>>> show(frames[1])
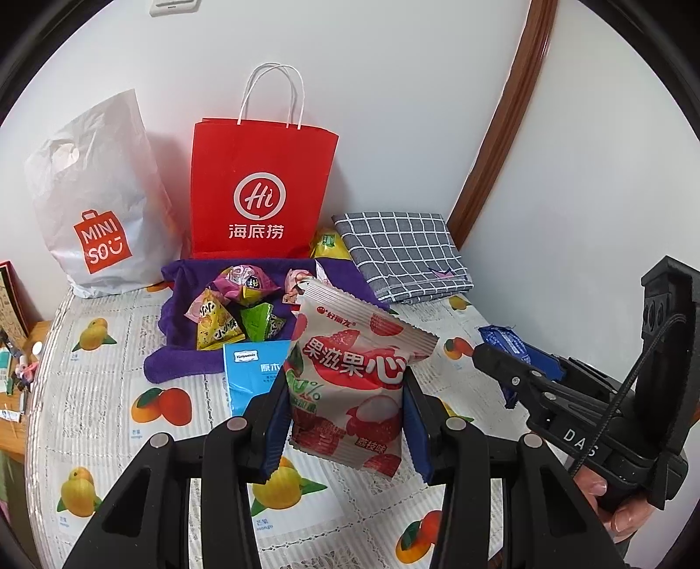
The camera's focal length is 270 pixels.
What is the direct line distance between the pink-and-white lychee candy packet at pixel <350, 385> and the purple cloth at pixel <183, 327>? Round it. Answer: Roughly 32 cm.
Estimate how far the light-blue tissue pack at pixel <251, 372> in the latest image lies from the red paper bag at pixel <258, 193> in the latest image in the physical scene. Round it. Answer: Roughly 27 cm.
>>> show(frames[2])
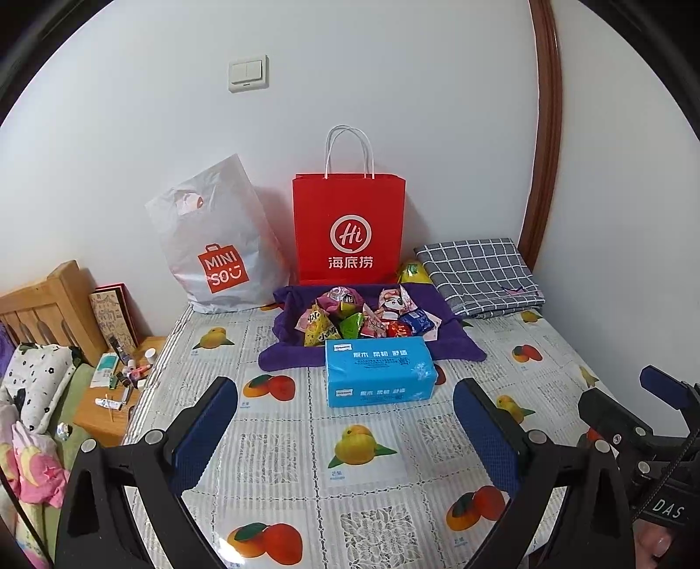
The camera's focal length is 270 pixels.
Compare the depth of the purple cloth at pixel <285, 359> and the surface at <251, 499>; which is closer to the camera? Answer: The surface at <251, 499>.
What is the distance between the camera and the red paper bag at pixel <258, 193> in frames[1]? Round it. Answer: Roughly 38 cm.
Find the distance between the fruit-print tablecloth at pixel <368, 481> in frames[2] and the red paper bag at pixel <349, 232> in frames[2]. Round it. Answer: Roughly 45 cm.
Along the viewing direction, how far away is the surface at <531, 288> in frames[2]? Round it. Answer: Roughly 62 cm.
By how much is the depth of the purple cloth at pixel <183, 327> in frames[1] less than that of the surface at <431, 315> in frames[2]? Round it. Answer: 19 cm.
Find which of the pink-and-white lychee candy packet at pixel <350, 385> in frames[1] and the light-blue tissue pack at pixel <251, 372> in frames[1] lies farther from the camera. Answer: The light-blue tissue pack.
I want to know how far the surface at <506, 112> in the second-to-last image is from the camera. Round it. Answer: Roughly 48 cm.
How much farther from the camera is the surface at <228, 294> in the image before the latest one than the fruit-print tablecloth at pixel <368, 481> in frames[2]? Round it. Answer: 10 cm.
